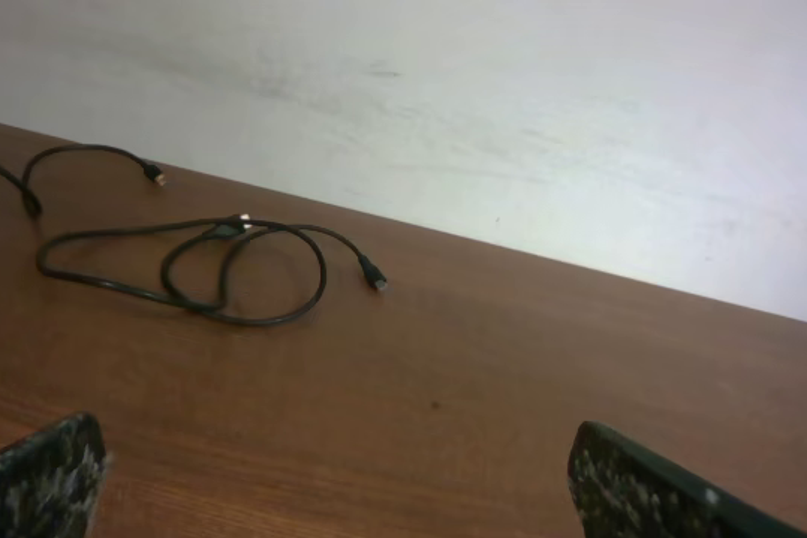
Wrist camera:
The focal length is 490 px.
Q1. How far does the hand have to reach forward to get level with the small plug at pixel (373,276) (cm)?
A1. I'd say 36.1 cm.

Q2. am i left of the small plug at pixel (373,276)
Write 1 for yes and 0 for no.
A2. 1

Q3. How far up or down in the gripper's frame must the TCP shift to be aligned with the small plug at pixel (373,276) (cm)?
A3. Go 14.5 cm down.

